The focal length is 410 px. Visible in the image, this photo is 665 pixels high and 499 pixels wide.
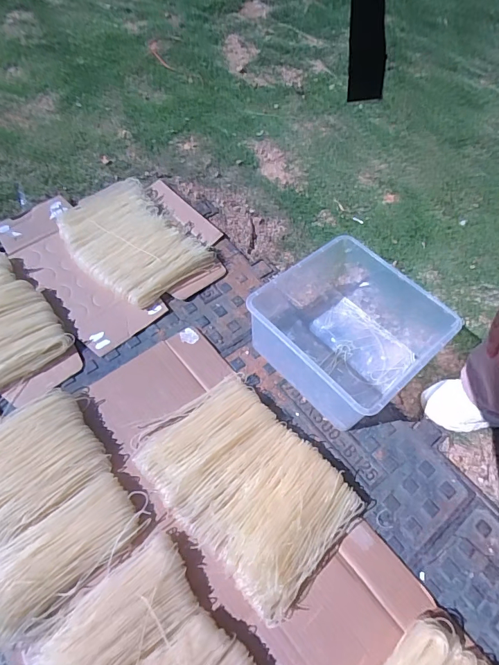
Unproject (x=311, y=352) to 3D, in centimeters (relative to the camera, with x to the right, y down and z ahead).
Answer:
(12.9, 4.1, 84.7)

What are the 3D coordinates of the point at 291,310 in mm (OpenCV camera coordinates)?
(93, -49, 903)

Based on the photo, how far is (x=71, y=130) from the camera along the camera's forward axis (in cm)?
122.1

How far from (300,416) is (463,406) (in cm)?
32.0

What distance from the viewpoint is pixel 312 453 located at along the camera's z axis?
70.5 cm

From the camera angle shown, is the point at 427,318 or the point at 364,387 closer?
the point at 364,387

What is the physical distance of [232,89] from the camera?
1.394 meters

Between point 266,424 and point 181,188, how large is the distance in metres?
0.700

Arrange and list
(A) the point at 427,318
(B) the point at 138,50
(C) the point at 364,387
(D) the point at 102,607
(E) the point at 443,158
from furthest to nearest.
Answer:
(B) the point at 138,50
(E) the point at 443,158
(A) the point at 427,318
(C) the point at 364,387
(D) the point at 102,607

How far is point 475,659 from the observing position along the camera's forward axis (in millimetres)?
573

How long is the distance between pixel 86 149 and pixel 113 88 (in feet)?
0.952

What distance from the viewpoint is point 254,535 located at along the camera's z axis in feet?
1.989

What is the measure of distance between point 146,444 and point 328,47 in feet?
5.533

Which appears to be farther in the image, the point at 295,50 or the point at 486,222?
the point at 295,50

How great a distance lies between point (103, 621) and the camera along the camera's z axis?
548 millimetres

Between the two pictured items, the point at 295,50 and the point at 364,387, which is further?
the point at 295,50

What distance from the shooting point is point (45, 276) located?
91.2 cm

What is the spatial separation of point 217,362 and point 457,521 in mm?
509

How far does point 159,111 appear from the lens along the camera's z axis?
1.280m

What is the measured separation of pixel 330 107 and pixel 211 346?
39.41 inches

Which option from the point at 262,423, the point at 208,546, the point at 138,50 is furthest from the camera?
the point at 138,50

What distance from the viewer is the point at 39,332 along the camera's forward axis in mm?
791

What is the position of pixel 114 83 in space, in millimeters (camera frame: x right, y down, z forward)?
(-442, -817, 1332)
